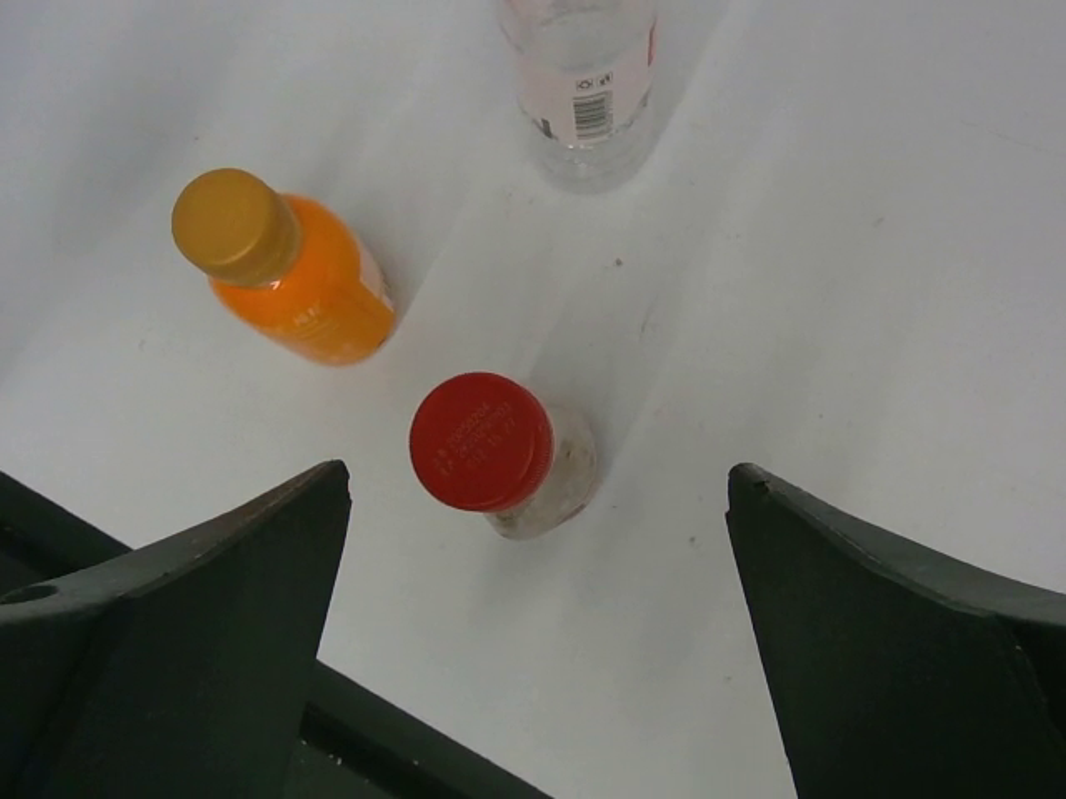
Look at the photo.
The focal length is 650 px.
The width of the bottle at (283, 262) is 6 centimetres.
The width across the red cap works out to 4 centimetres.
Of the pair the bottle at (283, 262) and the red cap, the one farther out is the bottle.
